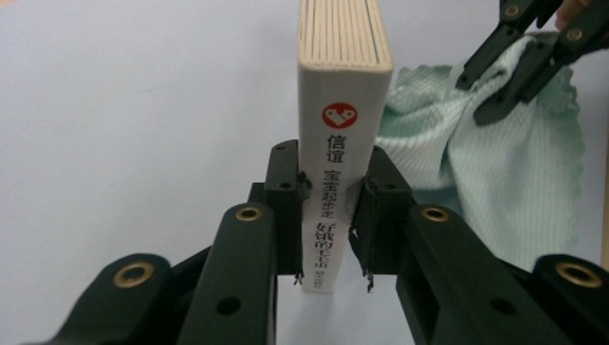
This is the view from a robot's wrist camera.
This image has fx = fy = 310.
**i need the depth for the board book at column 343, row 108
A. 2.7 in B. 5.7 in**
A

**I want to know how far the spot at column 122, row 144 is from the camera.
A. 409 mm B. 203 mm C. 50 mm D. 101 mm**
B

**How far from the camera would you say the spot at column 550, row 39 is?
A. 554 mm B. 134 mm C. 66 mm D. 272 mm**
B

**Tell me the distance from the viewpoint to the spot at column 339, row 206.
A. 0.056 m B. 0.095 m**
B

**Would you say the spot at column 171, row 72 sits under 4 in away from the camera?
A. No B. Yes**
A

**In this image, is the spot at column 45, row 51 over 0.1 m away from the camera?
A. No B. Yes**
B

